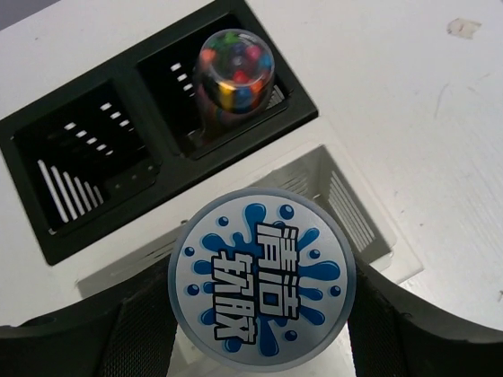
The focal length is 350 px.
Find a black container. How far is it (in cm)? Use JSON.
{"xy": [98, 152], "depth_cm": 28.7}
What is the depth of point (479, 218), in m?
0.32
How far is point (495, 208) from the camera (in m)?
0.32
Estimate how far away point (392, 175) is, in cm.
33.2
